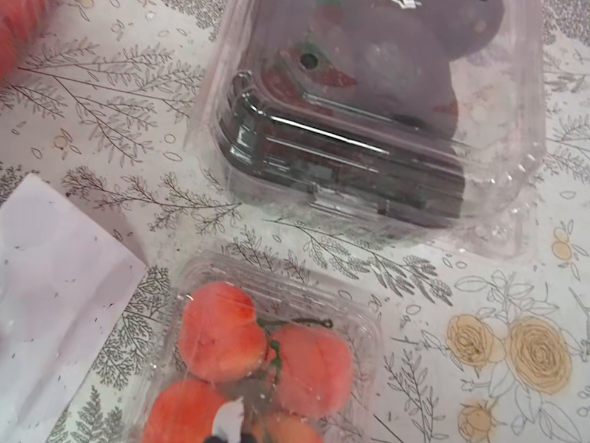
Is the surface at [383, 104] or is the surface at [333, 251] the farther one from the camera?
The surface at [333, 251].
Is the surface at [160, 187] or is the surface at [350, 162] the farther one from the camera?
The surface at [160, 187].
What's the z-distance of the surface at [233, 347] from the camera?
~0.176 metres.
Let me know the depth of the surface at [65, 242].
~0.202 metres.
